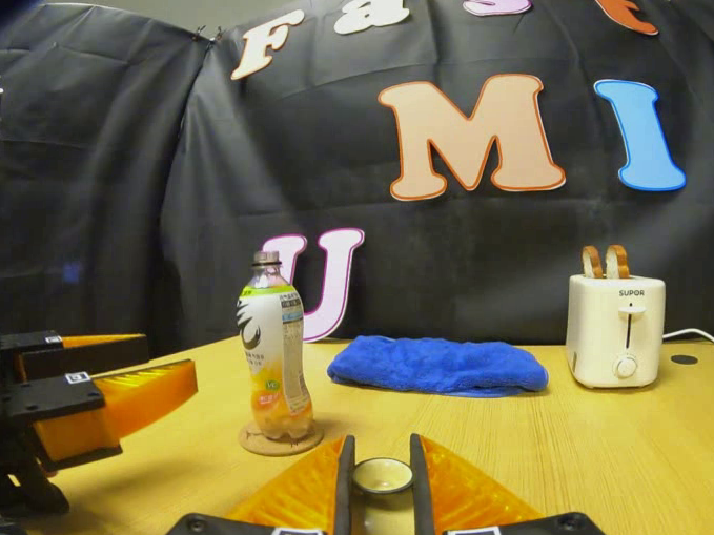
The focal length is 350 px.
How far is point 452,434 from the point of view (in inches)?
11.96

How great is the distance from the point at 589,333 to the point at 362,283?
515 mm

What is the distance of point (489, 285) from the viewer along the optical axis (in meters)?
0.65

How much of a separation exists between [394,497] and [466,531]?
0.155 feet

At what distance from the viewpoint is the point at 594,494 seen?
0.15 m

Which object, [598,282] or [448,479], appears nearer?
[448,479]

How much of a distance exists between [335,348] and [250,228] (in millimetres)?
441

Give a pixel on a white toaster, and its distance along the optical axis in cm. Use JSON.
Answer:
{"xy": [616, 327], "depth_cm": 32.8}

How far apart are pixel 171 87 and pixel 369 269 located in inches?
41.26

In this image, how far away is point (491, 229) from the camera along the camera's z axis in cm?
64.3

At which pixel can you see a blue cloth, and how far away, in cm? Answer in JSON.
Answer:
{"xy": [436, 366], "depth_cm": 47.3}

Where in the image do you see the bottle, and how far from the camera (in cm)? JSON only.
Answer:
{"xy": [277, 361], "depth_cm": 29.1}

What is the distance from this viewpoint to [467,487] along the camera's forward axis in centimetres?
8.6

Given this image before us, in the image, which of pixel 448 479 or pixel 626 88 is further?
pixel 626 88

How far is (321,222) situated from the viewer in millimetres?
809

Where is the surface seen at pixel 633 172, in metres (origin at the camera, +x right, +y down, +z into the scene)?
(0.547, -0.235, 0.484)

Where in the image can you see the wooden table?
(655,454)

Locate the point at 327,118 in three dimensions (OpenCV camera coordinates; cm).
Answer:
(-8.3, -44.1, 79.5)

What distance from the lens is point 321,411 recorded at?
1.292 feet

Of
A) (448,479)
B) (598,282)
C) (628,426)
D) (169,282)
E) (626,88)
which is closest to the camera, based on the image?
(448,479)

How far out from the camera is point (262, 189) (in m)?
0.87
